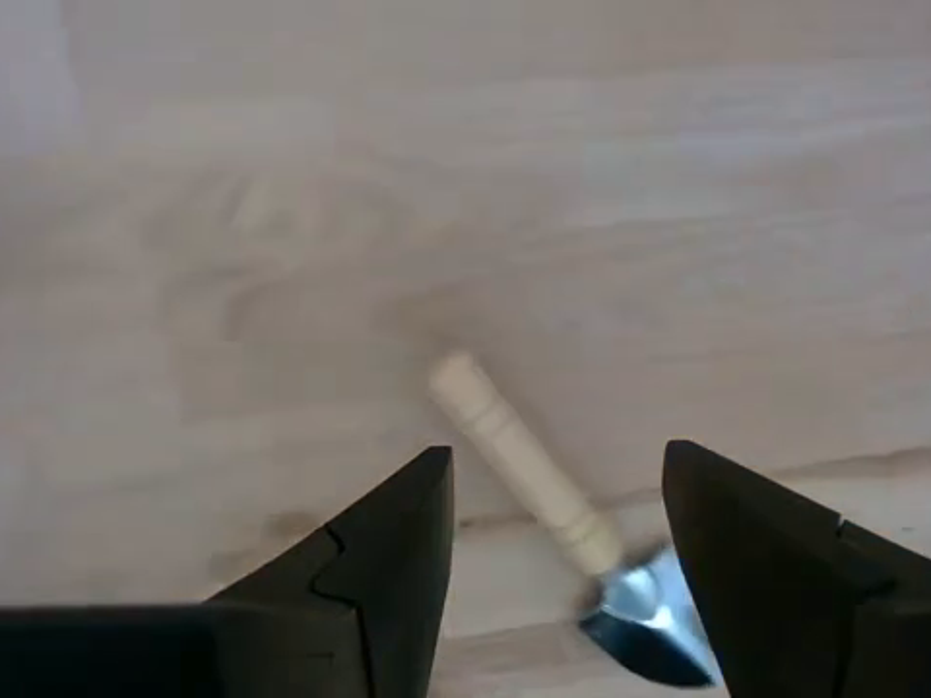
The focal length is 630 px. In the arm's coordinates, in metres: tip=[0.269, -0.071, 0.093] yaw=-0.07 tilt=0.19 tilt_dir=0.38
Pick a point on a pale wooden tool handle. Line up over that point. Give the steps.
Pale wooden tool handle: pixel (466, 396)
Where the gripper would land: (472, 329)
Gap right in the picture: about -0.002 m
Gap up in the picture: about -0.022 m
Picture right, in the arm's axes = (cos(yaw), sin(yaw)) = (cos(-0.07), sin(-0.07)) = (0.998, -0.070)
Picture up, in the arm's axes = (-sin(yaw), cos(yaw)) = (0.070, 0.998)
Move = gap right * picture right + gap up * picture up = -0.002 * (0.998, -0.070) + (-0.022) * (0.070, 0.998) = (-0.004, -0.022) m
New position = tip + move = (0.269, -0.071) + (-0.004, -0.022) = (0.265, -0.093) m
Length of the move = sqrt((-0.004)^2 + (-0.022)^2) = 0.022 m
Lined up to begin with (within 0.02 m)? 0.022 >= 0.02, so no
